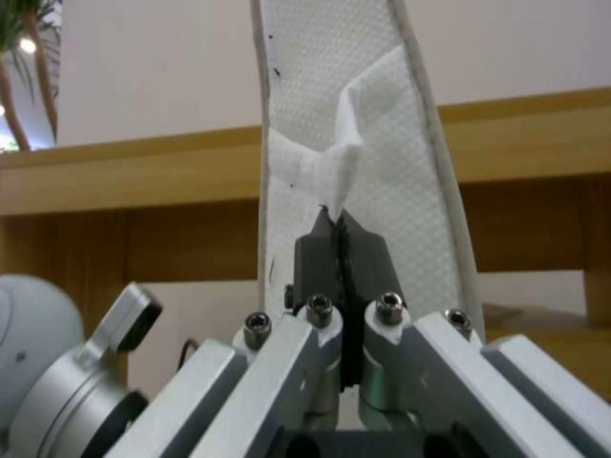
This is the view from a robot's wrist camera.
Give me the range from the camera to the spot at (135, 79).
4.2 ft

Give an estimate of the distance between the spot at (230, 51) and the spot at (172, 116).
1.0 ft

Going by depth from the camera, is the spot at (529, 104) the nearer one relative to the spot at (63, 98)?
yep

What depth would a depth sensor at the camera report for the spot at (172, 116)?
4.1 ft

